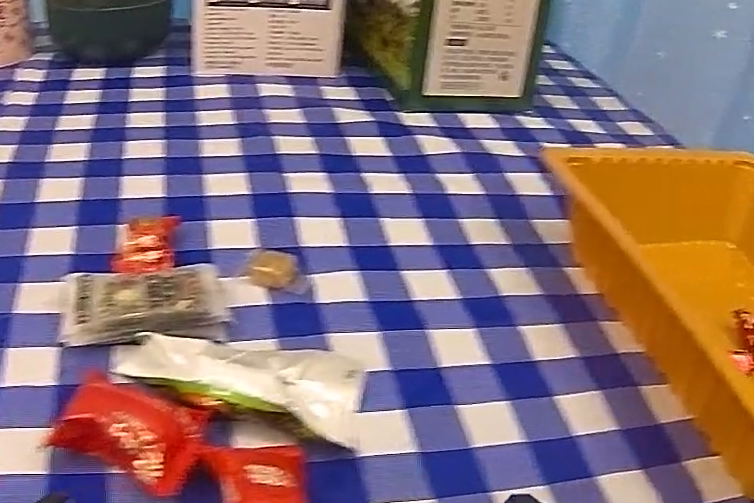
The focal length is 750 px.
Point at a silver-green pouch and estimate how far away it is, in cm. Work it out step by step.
Pixel: (261, 386)
Edges: (143, 337), (360, 406)
Size in the image = sqrt((360 - 143)^2 + (406 - 337)^2) = 228 px
True size: about 10.8 cm
Distance from the camera = focal length * true size / size in the image = 750 * 10.8 / 228 = 35.5 cm
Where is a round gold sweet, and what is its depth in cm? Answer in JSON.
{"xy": [273, 268], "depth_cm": 42.3}
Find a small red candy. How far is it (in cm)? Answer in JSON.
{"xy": [146, 246], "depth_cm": 42.5}
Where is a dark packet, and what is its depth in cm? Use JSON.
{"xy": [146, 306], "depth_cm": 37.4}
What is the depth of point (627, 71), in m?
0.92
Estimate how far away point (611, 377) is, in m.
0.39
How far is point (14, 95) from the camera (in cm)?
60.3
